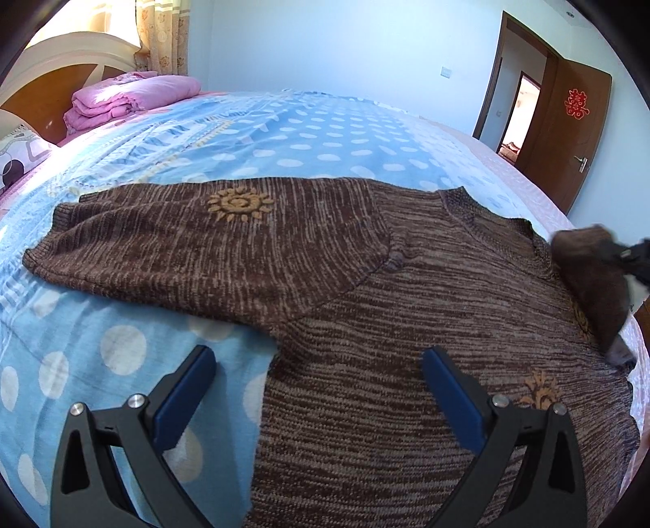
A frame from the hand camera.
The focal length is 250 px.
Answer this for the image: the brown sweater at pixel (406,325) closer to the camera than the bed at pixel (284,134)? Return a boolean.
true

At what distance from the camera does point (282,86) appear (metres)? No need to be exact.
1.59 m

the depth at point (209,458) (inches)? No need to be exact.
3 in

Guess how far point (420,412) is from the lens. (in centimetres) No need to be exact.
9 cm

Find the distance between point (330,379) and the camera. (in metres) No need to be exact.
0.10 m

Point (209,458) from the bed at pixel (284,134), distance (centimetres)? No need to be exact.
42 cm

